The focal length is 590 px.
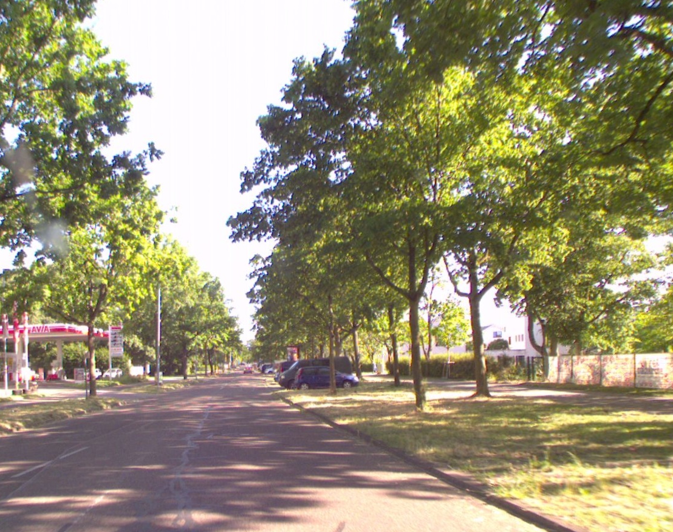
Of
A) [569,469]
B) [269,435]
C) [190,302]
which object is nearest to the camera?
[569,469]

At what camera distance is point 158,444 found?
10800 mm

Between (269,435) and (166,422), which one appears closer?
(269,435)

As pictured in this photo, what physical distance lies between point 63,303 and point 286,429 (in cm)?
1827

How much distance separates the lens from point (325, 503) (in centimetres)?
634

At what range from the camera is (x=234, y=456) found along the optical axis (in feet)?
30.9

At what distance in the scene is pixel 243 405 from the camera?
75.8ft

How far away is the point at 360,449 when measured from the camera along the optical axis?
35.2ft

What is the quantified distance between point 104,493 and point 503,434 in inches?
317

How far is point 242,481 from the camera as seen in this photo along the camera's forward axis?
7282 millimetres

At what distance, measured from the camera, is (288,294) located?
94.5 ft

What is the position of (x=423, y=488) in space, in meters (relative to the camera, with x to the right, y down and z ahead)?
(1.03, 2.72, 7.35)

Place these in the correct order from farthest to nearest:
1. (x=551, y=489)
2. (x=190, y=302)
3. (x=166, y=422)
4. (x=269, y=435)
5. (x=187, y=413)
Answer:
(x=190, y=302), (x=187, y=413), (x=166, y=422), (x=269, y=435), (x=551, y=489)

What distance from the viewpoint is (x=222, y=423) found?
50.5 feet

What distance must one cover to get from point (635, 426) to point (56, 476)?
11350mm

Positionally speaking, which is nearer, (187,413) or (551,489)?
(551,489)

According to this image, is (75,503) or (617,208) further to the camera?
(617,208)

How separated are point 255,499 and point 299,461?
2637mm

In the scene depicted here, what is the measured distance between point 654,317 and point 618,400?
541 cm

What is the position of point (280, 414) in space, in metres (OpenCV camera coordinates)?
(-1.86, 4.61, 18.35)

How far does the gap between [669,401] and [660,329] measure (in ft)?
17.9

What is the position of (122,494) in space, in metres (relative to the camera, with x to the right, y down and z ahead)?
(-2.56, 2.66, 6.41)

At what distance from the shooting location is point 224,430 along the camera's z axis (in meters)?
13.4
